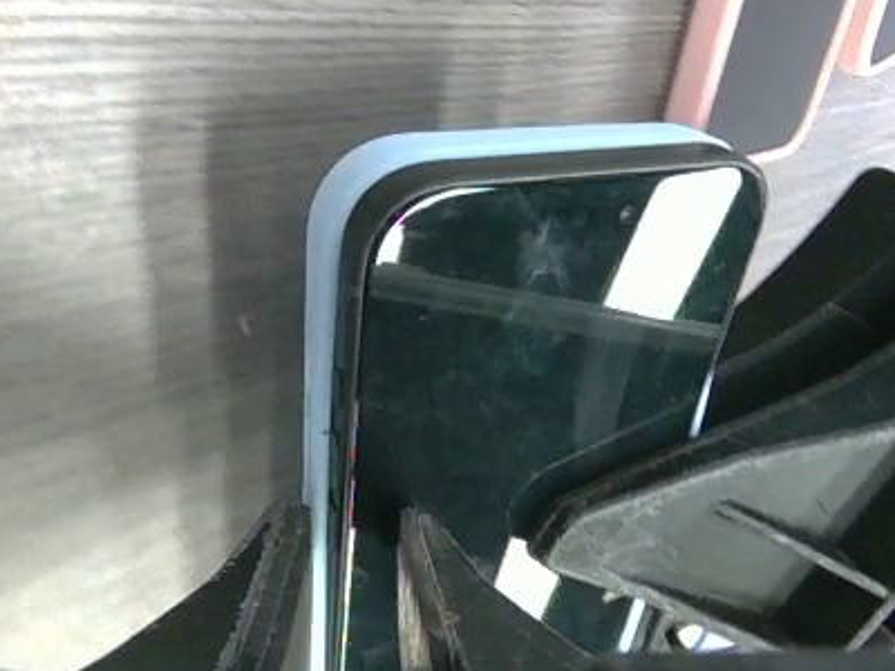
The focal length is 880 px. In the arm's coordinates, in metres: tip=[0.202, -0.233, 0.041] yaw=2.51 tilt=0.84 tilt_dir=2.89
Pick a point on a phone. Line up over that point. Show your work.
Phone: at (520, 291)
Going straight down, the gripper lands at: (351, 521)
Error right in the picture ≈ 0.025 m
Error up in the picture ≈ 0.038 m
Picture right, in the arm's axes = (cos(yaw), sin(yaw)) = (cos(2.51), sin(2.51)) = (-0.807, 0.590)
Picture up, in the arm's axes = (-sin(yaw), cos(yaw)) = (-0.590, -0.807)
Move = error right × picture right + error up × picture up = 0.025 × (-0.807, 0.590) + 0.038 × (-0.590, -0.807) = (-0.043, -0.016) m
Target = tip + move = (0.202, -0.233) + (-0.043, -0.016) = (0.159, -0.249) m
Length of the move = √((-0.043)² + (-0.016)²) = 0.046 m
Lined up already (within 0.02 m)? 0.046 ≥ 0.02, so no
